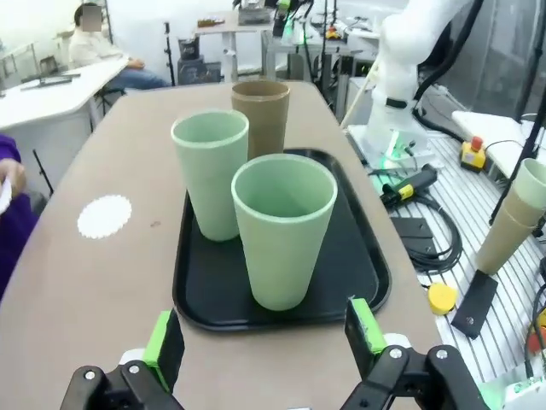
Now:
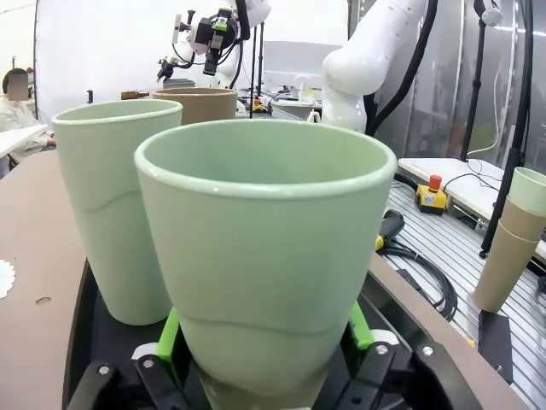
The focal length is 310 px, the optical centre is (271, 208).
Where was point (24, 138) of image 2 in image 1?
[110, 74]
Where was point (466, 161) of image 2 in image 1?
[520, 122]
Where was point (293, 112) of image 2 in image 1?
[366, 42]
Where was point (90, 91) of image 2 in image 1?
[166, 23]
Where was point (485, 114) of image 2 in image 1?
out of view
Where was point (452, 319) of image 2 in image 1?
[450, 269]
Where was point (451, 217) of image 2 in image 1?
[487, 176]
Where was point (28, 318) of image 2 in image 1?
[146, 238]
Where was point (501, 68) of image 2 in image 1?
out of view
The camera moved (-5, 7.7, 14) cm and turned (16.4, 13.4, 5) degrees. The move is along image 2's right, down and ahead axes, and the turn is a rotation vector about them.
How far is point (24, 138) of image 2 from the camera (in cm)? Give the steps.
Same point in image 1: (110, 74)
Lens distortion: too large to triangulate
Depth ≈ 83.6 cm
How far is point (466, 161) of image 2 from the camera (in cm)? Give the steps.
Same point in image 1: (520, 122)
Lens distortion: too large to triangulate
Depth ≈ 112.1 cm
